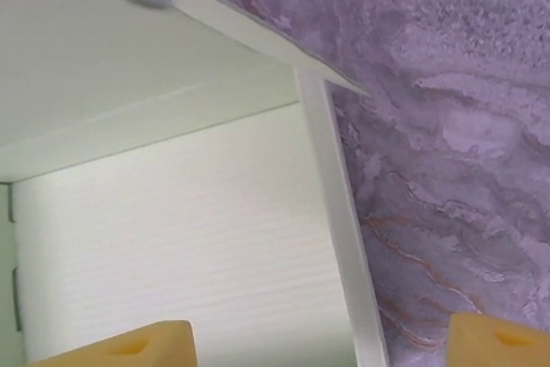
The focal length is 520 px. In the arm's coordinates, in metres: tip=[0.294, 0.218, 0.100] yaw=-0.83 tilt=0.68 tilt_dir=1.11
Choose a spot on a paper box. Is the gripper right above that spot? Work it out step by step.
Paper box: pixel (113, 149)
Where the gripper would land: (374, 307)
Gap right in the picture: about -0.104 m
Gap up in the picture: about 0.053 m
Picture right, in the arm's axes = (cos(yaw), sin(yaw)) = (cos(-0.83), sin(-0.83)) = (0.675, -0.738)
Picture up, in the arm's axes = (-sin(yaw), cos(yaw)) = (0.738, 0.675)
Move = gap right * picture right + gap up * picture up = -0.104 * (0.675, -0.738) + 0.053 * (0.738, 0.675) = (-0.031, 0.113) m
Goal = tip + move = (0.294, 0.218) + (-0.031, 0.113) = (0.263, 0.331) m
Length of the move = sqrt((-0.031)^2 + 0.113^2) = 0.117 m
Lined up (within 0.02 m)? 0.117 >= 0.02, so no
